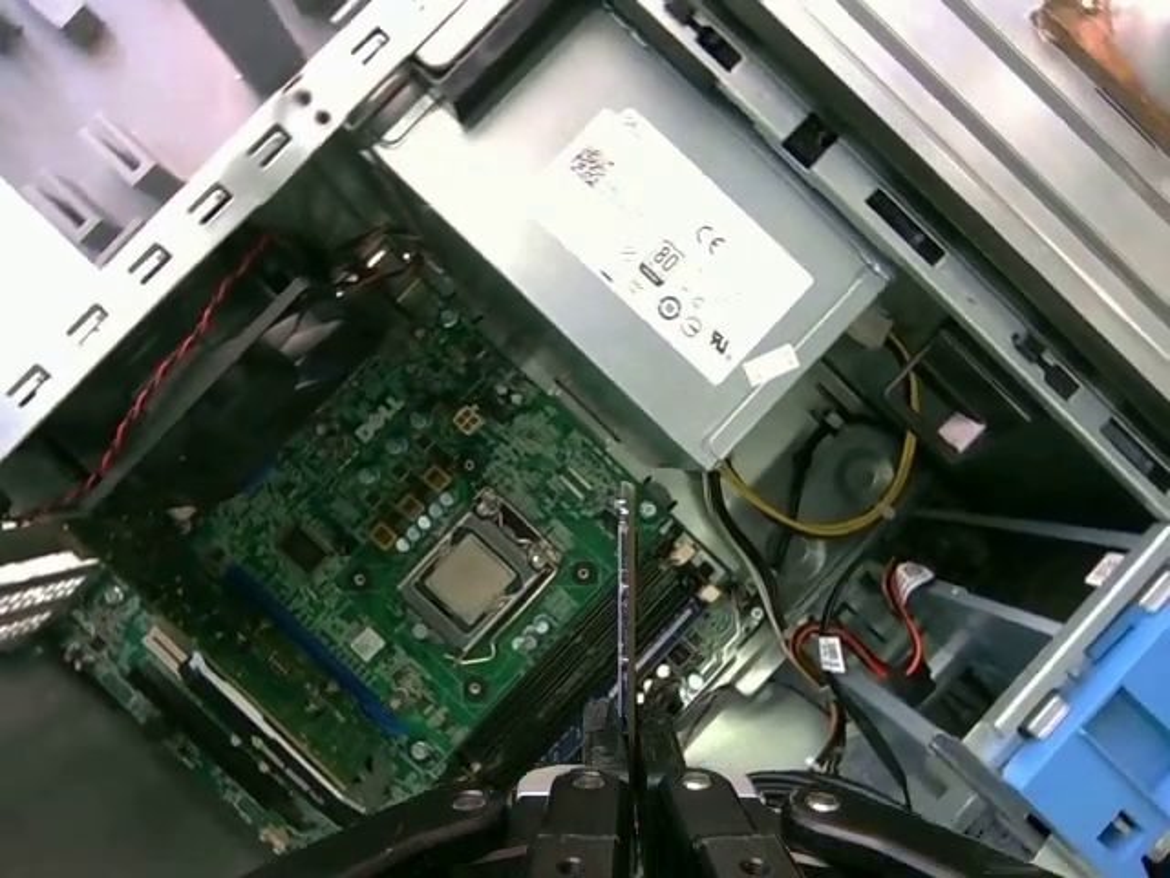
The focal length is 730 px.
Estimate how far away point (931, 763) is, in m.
0.296
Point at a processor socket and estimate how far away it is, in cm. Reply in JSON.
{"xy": [494, 562], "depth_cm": 33.9}
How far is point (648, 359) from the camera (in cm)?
20.7
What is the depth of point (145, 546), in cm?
29.6
